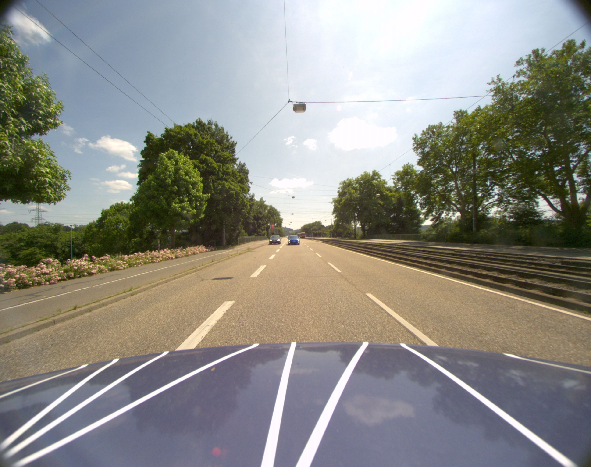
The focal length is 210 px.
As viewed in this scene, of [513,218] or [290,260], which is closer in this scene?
[290,260]

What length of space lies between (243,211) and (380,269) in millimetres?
19328

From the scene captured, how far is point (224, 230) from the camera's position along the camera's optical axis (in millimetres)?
28428

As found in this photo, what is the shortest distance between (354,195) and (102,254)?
56780 mm

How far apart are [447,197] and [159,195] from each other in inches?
1420

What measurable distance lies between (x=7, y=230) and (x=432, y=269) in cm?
3018

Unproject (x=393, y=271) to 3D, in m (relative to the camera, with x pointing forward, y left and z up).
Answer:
(9.79, -4.48, -1.76)

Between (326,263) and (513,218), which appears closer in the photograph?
(326,263)

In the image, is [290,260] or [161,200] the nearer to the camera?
[290,260]

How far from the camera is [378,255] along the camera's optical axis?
18.2 m

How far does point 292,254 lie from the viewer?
60.2 ft

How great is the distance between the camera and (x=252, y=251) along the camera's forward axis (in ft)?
71.6

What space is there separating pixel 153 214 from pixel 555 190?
3388 cm

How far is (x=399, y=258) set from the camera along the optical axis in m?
15.8

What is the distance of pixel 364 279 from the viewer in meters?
8.22

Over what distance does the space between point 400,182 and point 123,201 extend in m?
48.0

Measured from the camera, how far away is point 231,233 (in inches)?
1193

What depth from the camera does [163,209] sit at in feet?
48.3

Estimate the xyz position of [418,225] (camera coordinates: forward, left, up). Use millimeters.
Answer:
(65292, -37611, 2361)

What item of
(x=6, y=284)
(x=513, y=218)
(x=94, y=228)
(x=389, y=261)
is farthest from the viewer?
(x=94, y=228)

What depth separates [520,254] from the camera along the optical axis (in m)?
15.9

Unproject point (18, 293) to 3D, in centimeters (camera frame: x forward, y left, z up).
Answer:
(601, 796, -171)

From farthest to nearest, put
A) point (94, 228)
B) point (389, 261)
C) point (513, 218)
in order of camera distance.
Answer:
point (94, 228) > point (513, 218) > point (389, 261)
